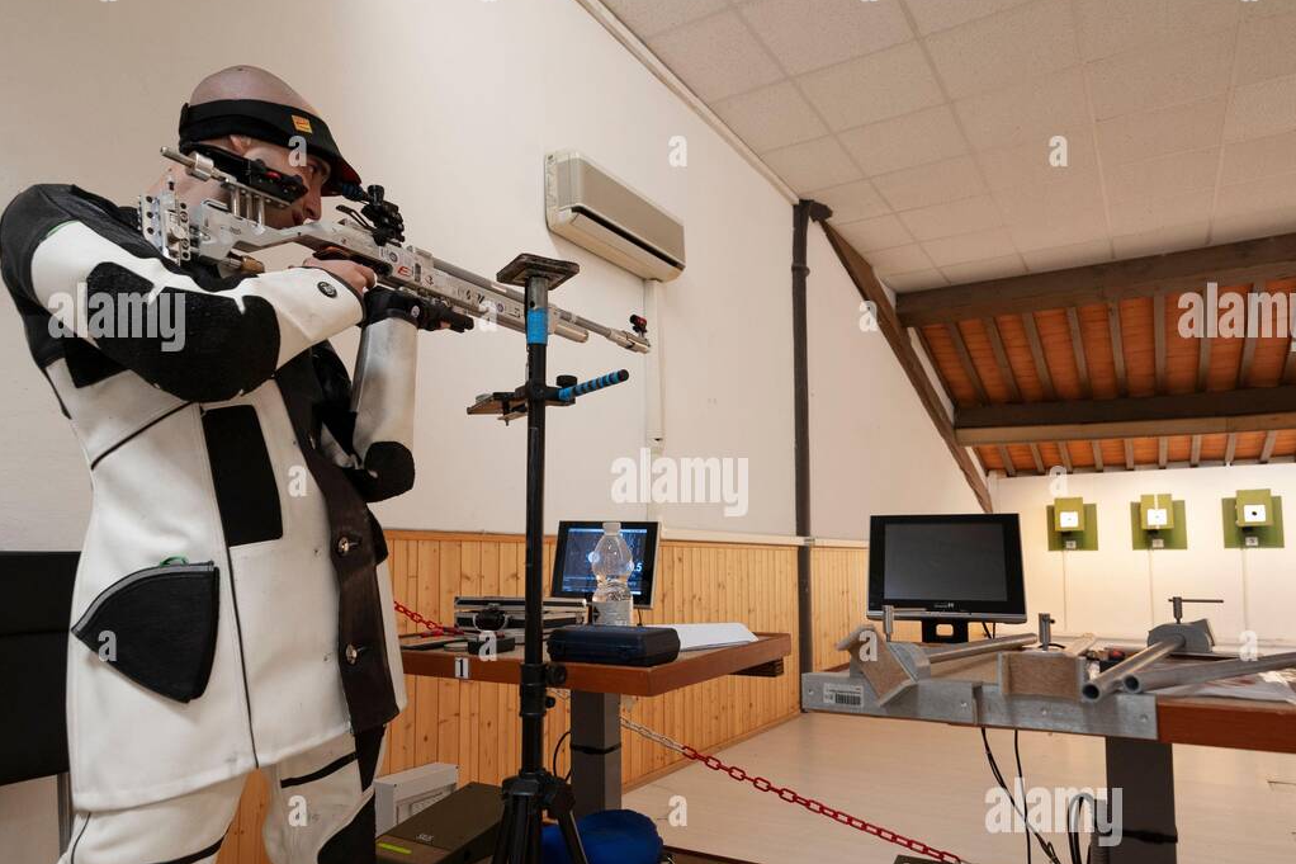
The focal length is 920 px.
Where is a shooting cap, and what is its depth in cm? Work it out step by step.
Location: (266, 130)
Opposite edges: (183, 107), (359, 174)
Size in pixels = √((359 − 183)² + (174 − 107)²) = 188 px
Real size ≈ 29.2 cm
Distance = focal length × real size / size in pixels = 920 × 29.2 / 188 = 142.9 cm
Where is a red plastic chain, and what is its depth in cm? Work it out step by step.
Location: (750, 779)
Opposite edges: (393, 605), (961, 863)
Size in pixels = √((961 − 393)² + (863 − 605)²) = 624 px
Real size ≈ 152.4 cm
Distance = focal length × real size / size in pixels = 920 × 152.4 / 624 = 224.7 cm
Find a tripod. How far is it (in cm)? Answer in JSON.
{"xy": [537, 774], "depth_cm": 151.4}
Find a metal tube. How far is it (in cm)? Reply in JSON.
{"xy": [1233, 669], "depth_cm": 130.5}
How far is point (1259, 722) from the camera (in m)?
1.126
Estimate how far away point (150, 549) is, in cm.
124.6
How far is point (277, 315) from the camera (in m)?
1.282
